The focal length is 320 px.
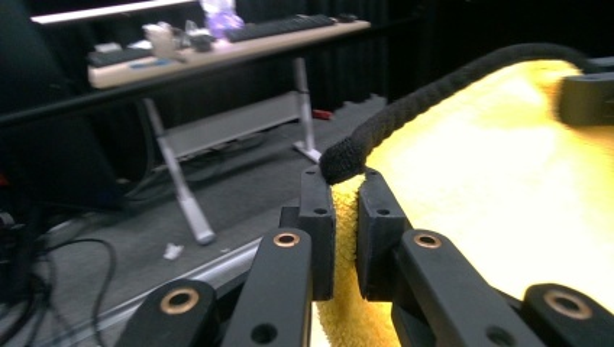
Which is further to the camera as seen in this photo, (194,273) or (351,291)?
(194,273)

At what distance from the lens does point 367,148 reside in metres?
0.104

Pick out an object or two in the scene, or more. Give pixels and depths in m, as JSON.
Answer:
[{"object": "desk", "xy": [217, 51], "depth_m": 1.049}]

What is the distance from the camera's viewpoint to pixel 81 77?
1.463m

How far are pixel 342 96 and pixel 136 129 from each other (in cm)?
138.2

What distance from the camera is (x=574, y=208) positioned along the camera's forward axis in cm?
12.3

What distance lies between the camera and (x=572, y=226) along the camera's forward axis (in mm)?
120

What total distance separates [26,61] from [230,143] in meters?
1.137

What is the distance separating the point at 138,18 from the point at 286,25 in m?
0.583

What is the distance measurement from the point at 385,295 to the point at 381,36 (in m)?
1.212

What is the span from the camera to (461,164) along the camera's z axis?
0.128 meters

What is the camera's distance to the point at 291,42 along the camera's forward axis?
102.0 centimetres

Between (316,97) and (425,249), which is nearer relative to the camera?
(425,249)

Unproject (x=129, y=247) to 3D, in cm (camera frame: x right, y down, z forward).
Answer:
(-78.1, 32.5, 137.2)

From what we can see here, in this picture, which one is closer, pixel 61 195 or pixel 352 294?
pixel 352 294

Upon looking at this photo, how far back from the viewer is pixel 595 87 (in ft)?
0.449

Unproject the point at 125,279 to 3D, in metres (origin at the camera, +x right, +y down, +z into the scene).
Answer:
(-0.717, 0.417, 1.229)

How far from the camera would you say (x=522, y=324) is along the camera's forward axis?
46 millimetres
